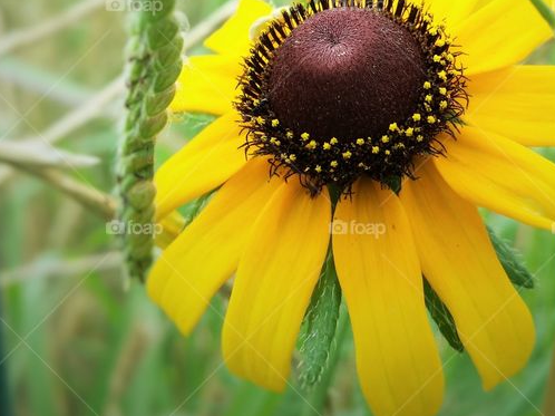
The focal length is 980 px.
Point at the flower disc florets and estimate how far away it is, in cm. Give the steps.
Pixel: (349, 88)
Edge pixels: (240, 110), (460, 66)
Apparent span = sqrt((460 - 240)^2 + (110 - 66)^2) = 224 px
Physical span: about 2.0 cm
Depth = focal length * physical span / apparent span = 980 * 2.0 / 224 = 8.8 cm
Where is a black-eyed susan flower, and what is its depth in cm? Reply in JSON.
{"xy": [379, 174], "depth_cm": 8.7}
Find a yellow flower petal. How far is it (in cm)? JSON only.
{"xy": [386, 309], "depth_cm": 7.9}
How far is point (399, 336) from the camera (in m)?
0.08
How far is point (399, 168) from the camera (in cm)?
8.8
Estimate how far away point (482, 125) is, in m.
0.09
